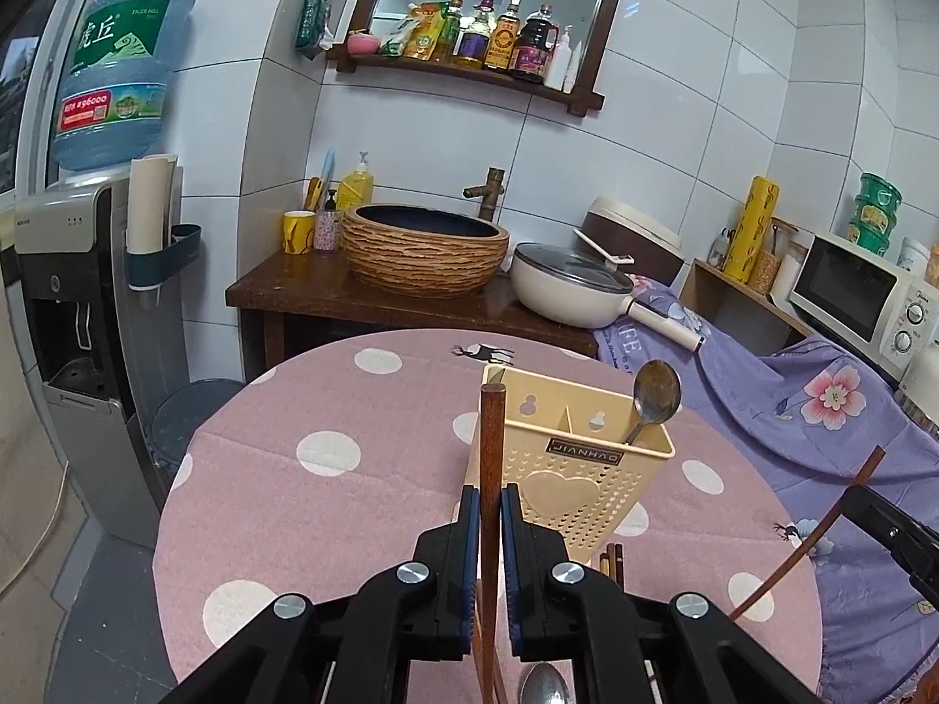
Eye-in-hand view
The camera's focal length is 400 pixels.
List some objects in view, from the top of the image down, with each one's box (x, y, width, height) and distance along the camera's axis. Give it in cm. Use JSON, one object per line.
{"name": "yellow soap bottle", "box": [336, 151, 38, 61], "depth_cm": 93.7}
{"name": "brown woven basin", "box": [341, 204, 168, 94], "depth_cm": 71.8}
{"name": "yellow cup", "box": [282, 211, 33, 43], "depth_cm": 87.2}
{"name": "white frying pan", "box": [510, 232, 193, 120], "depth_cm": 77.9}
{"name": "metal spoon", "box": [624, 360, 57, 85], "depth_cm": 28.9}
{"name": "beige plastic utensil holder", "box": [465, 364, 210, 200], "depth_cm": 26.3}

